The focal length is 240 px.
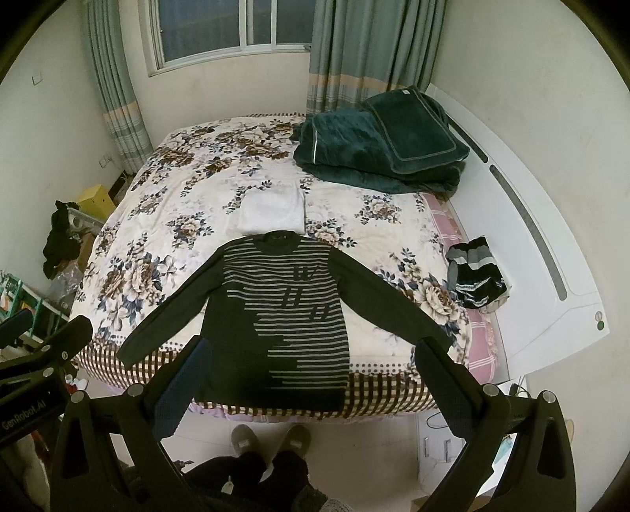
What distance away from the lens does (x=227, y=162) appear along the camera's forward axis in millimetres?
1140

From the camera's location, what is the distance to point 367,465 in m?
0.768

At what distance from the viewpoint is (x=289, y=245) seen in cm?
85.0

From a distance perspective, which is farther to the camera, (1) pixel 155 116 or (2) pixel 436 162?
(1) pixel 155 116

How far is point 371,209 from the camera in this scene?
3.277 ft

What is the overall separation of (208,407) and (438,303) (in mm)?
816

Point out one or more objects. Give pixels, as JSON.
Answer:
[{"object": "white headboard", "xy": [531, 220]}]

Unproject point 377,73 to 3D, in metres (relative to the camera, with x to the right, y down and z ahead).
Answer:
(0.466, -1.336, 1.261)

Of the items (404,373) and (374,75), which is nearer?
(404,373)

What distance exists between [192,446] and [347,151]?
153.7 cm

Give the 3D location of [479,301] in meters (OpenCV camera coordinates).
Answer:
(0.606, 0.135, 0.714)

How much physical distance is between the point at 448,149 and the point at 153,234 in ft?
4.337

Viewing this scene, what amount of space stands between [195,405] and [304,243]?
0.660 metres

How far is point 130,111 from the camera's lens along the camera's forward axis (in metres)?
1.247

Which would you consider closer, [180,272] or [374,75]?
[180,272]

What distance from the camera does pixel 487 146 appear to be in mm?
799

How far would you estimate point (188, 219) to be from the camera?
0.913 meters

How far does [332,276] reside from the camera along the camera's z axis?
78.9 centimetres
